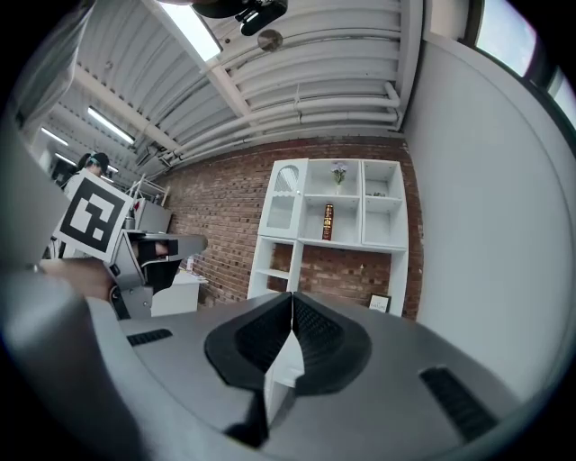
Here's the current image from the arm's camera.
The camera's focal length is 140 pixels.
Input: Range to the point at column 306, row 121?
[A] 1.2 m [B] 1.8 m
Output: [A] 1.2 m
Input: I'd like the distance from the camera to the point at column 397, row 311.
[A] 1.1 m [B] 0.6 m
Output: [B] 0.6 m
Input: how far away is the point at column 378, row 123 from the camera in this shot
[A] 2.2 m [B] 1.1 m [C] 0.5 m
Output: [B] 1.1 m
Input: Is the camera more than 1.3 m away from the point at column 212, row 126?
[A] No [B] Yes
Output: [B] Yes
Input: Estimate how far from the lens the point at column 186, row 131 is.
[A] 1.0 m [B] 3.6 m [C] 1.9 m [D] 6.9 m
Output: [C] 1.9 m
Input: What's the depth of the point at column 304, row 211 in this frame?
[A] 1.0 m [B] 0.2 m [C] 0.1 m [D] 0.5 m
Output: [A] 1.0 m
Input: distance from the point at column 378, row 123 to the point at column 397, row 311?
[A] 0.9 m [B] 1.7 m [C] 3.1 m
Output: [B] 1.7 m
